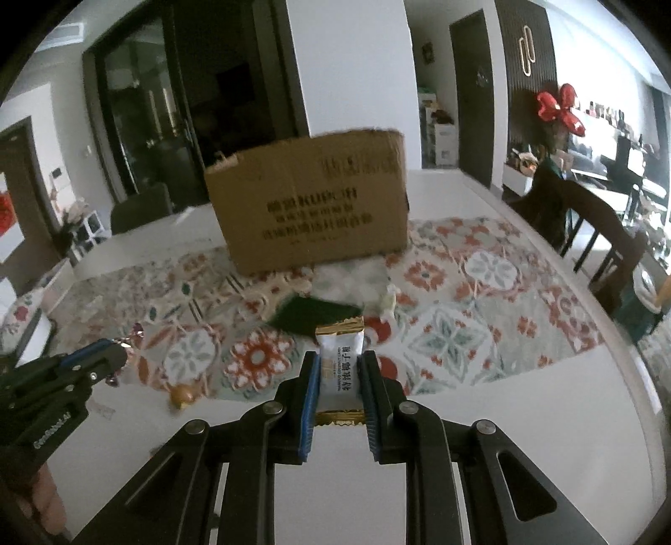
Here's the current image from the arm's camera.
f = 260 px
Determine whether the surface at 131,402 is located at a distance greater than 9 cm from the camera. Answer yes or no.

Yes.

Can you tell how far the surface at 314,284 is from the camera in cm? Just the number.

31.1

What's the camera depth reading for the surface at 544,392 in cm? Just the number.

15.8

